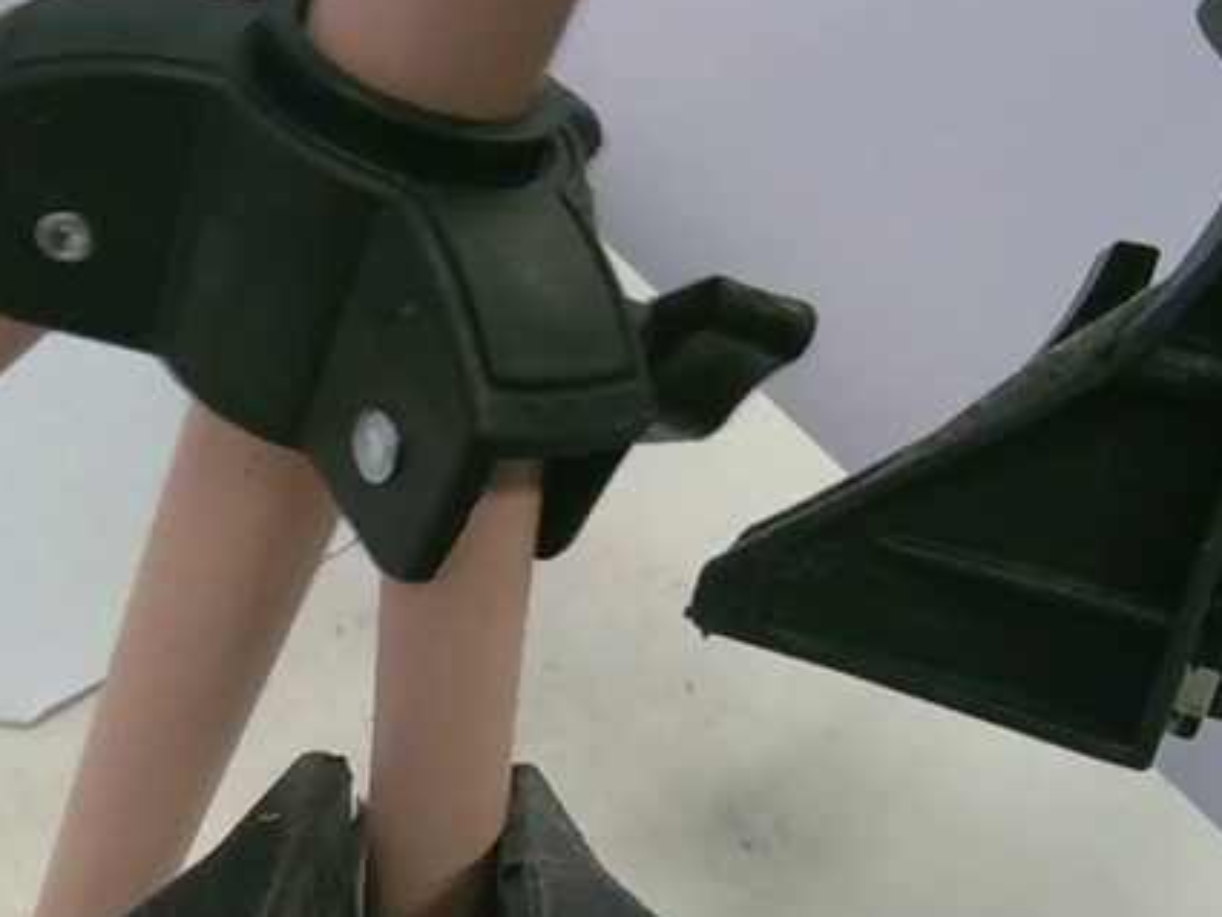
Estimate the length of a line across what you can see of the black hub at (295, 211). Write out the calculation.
Real size ≈ 6.5 cm
Opposite edges: (0, 15), (637, 438)
Size in pixels = √((637 - 0)² + (438 - 15)²) = 765 px
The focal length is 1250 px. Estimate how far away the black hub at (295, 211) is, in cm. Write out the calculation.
Distance from the camera = focal length · real size / size in pixels = 1250 · 6.5 / 765 = 10.6 cm
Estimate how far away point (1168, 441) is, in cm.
19.8
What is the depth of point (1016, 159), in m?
0.622
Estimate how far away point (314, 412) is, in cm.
11.5
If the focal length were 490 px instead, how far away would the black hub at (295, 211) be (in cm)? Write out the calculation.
Distance from the camera = focal length · real size / size in pixels = 490 · 6.5 / 765 = 4.2 cm
